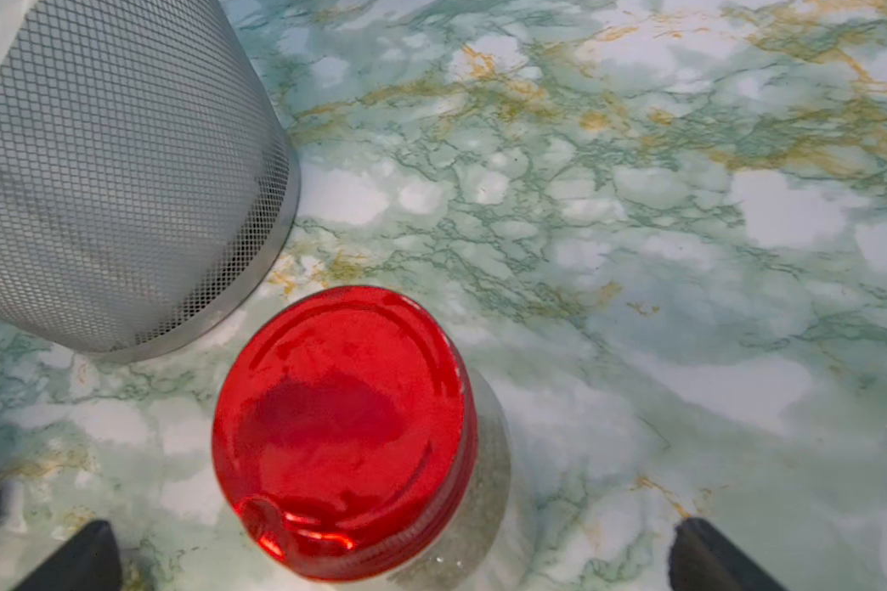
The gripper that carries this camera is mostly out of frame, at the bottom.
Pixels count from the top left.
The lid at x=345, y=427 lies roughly 3.8 cm from the fingertips.
